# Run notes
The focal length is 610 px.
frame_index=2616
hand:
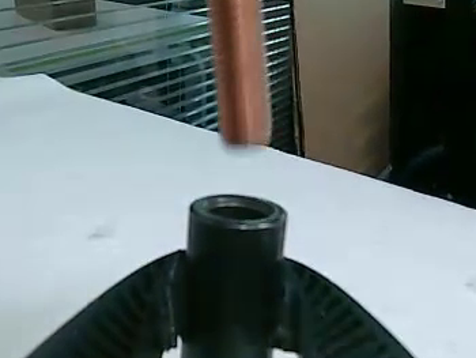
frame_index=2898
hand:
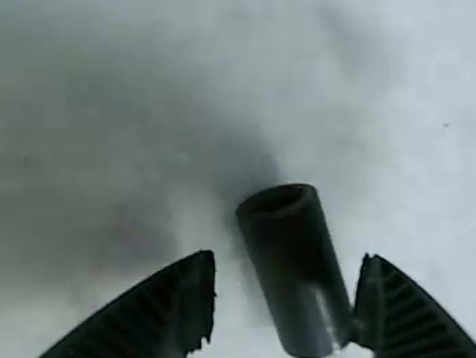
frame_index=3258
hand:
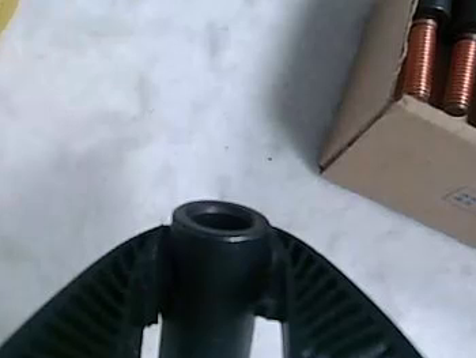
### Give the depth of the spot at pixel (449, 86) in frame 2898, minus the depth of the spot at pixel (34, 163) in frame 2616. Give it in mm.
-380 mm

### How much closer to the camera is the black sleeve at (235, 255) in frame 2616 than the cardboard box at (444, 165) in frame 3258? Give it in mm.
46 mm

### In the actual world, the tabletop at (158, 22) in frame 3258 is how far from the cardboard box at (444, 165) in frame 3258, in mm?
105 mm

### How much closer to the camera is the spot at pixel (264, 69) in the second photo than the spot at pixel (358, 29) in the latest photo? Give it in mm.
101 mm

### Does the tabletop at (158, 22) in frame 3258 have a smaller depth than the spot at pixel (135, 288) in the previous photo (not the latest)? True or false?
false

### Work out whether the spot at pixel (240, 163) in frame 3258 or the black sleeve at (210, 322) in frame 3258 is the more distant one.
the spot at pixel (240, 163) in frame 3258

